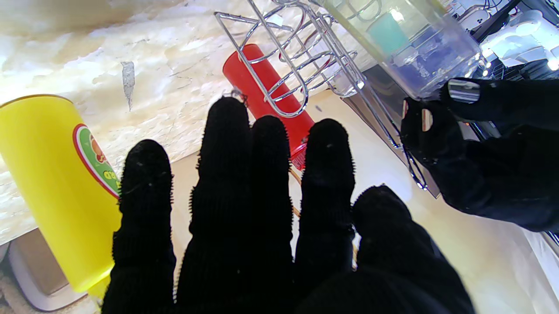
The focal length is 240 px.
Please determine how far apart the yellow bottle at (52, 182) and the spot at pixel (401, 191) are. -> 679 millimetres
Tell me the distance from the camera to the yellow bottle at (52, 182). -> 133 millimetres
When you look at this photo, can you tell me which of the two, the spot at pixel (401, 191) or the spot at pixel (79, 90), is positioned farther away from the camera that took it? -> The spot at pixel (401, 191)
For my depth test, please say which of the spot at pixel (67, 122) and the spot at pixel (161, 139) is the farther object. -> The spot at pixel (161, 139)
How much distance lies between the spot at pixel (67, 122) and the spot at pixel (79, 90), point to point? -> 25 millimetres
Distance of the spot at pixel (450, 246) from the lens? -> 597 millimetres
What is the distance between the camera and the spot at pixel (46, 279)? -> 300 millimetres
What's the as-the-crow-flies distance from the spot at pixel (450, 246) to the spot at pixel (161, 139)? -> 708 millimetres
